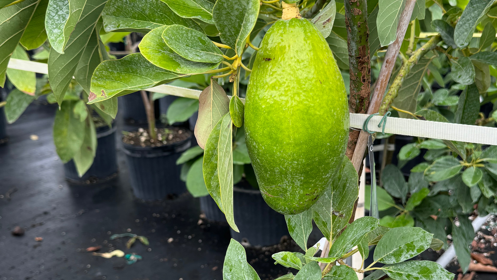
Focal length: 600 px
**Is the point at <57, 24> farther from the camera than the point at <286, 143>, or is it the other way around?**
the point at <57, 24>

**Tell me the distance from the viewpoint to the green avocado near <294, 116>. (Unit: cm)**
around 49.5 cm

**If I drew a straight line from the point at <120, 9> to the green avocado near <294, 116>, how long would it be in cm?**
around 20.8 cm

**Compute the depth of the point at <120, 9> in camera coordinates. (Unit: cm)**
around 56.6 cm

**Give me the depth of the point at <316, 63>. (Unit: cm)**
around 50.5 cm

